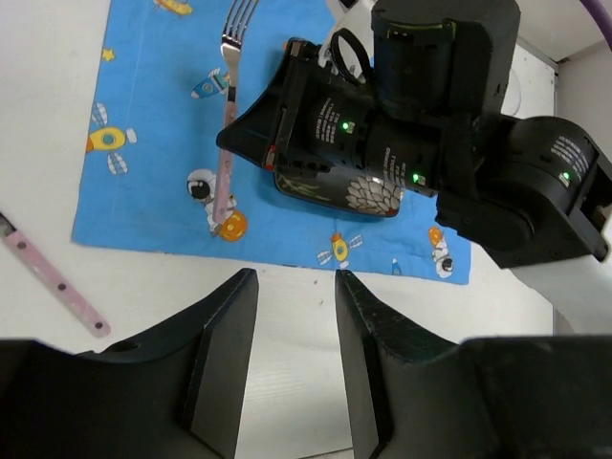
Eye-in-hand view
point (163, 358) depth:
6.1cm
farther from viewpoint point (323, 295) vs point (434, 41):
point (323, 295)
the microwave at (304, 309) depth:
not found
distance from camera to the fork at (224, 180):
35.6cm
